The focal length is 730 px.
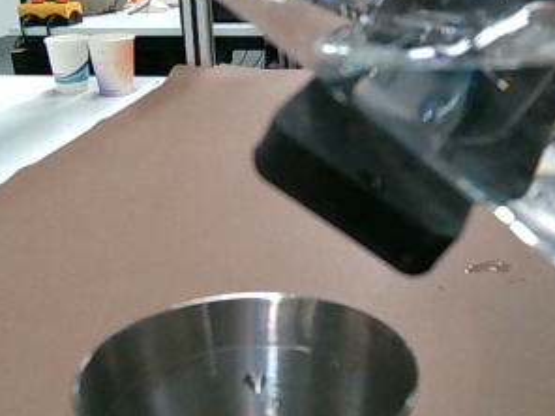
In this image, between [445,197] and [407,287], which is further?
[407,287]

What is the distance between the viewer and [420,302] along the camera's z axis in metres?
0.481

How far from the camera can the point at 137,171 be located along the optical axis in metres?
0.763

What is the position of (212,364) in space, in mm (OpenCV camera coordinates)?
(-12, 30, 139)

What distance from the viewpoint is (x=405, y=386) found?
0.374 ft

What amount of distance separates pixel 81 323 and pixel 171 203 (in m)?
0.211

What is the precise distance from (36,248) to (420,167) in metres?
0.482

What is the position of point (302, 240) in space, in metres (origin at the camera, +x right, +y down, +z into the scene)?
(0.021, 0.026, 0.581)

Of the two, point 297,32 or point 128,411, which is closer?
point 128,411

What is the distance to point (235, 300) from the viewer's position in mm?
141

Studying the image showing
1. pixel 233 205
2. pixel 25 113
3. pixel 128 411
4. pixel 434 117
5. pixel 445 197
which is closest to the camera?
pixel 128 411

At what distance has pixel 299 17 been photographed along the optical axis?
0.146 metres

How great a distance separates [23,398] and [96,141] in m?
0.500

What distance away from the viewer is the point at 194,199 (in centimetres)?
67.9

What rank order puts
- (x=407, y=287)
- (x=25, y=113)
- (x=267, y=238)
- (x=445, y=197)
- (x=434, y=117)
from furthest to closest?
(x=25, y=113)
(x=267, y=238)
(x=407, y=287)
(x=445, y=197)
(x=434, y=117)

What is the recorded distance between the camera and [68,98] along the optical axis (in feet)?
3.657

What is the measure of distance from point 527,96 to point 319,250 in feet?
1.412

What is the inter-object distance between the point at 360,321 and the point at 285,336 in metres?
0.016

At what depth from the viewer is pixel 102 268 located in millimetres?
552

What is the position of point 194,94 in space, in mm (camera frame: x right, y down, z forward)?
(-121, -167, 1076)

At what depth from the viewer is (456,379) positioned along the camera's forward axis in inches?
15.71

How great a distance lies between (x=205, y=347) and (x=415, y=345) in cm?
31.4

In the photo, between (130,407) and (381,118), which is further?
(381,118)
